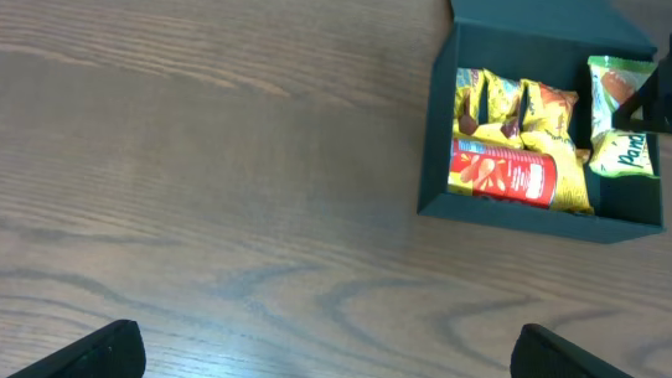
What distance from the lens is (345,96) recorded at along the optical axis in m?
0.457

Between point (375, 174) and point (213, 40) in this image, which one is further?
point (213, 40)

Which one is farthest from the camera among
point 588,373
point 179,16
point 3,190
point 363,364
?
point 179,16

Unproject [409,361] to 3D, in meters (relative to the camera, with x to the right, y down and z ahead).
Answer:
(0.069, 0.162, 0.376)

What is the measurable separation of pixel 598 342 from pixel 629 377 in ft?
1.320

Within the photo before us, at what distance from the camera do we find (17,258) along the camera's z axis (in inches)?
14.94

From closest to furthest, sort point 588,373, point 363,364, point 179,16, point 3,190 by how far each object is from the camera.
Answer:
point 588,373 → point 363,364 → point 3,190 → point 179,16

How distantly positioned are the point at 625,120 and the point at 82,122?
529 millimetres

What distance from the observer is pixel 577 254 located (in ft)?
1.373

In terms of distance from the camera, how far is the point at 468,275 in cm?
40.4

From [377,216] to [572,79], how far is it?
0.265 metres

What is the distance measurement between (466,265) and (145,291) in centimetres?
31.7

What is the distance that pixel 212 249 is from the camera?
395mm

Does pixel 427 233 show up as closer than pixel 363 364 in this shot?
No

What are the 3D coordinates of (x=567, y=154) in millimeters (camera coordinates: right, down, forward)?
(230, -34, 405)

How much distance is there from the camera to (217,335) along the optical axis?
37.1 centimetres

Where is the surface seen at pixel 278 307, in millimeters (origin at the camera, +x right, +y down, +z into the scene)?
(-56, 114, 382)

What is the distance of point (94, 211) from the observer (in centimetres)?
39.9

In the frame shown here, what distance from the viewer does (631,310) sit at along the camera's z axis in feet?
1.328

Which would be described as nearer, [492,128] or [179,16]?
[492,128]

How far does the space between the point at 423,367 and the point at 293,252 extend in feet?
0.541

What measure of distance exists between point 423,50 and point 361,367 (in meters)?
0.358

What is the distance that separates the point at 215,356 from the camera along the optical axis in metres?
0.365
